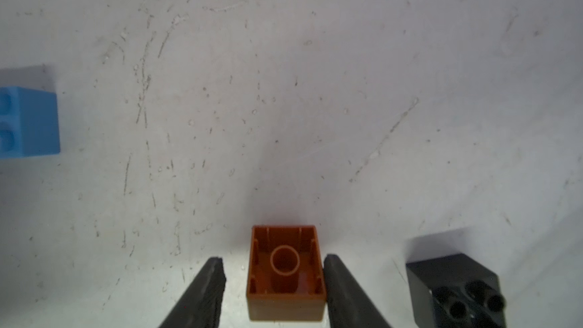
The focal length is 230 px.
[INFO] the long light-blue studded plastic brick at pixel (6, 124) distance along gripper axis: 33 mm
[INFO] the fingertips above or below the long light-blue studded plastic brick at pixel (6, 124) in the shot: below
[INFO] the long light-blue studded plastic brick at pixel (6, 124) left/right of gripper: left
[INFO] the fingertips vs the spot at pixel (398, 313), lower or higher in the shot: higher
